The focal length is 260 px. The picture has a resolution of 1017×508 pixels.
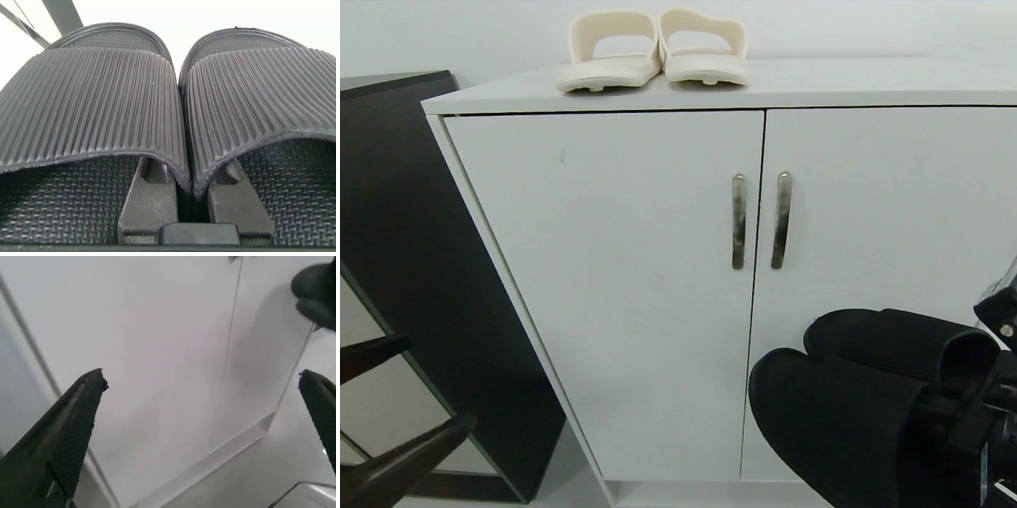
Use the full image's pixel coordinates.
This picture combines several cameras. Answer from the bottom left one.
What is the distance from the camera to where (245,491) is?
2.218 feet

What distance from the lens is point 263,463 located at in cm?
72.5

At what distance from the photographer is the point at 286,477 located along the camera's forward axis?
701 mm

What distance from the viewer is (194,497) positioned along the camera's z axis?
663 millimetres

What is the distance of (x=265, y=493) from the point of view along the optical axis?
0.673 meters

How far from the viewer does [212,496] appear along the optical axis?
2.198ft
